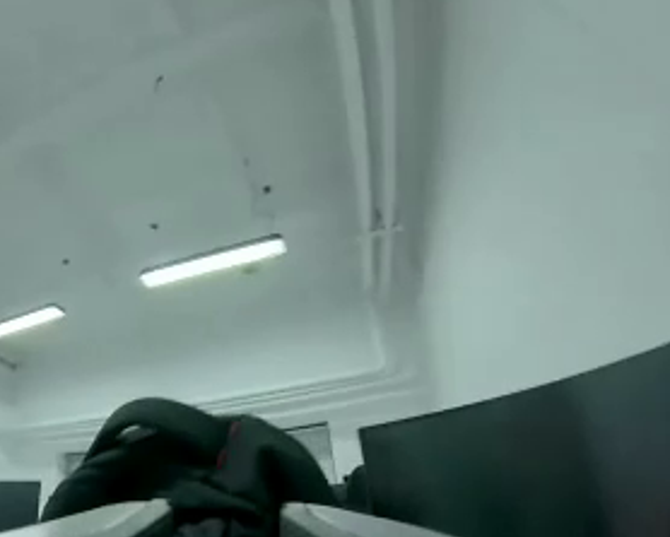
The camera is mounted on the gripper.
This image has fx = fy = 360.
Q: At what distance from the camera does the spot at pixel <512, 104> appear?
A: 130.1 cm
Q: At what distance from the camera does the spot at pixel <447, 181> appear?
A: 210.7 cm
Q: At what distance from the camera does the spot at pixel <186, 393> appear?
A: 318.8 cm
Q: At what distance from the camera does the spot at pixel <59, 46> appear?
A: 156.9 cm
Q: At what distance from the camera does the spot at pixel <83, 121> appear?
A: 194.5 cm
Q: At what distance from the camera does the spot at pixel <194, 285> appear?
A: 330.7 cm
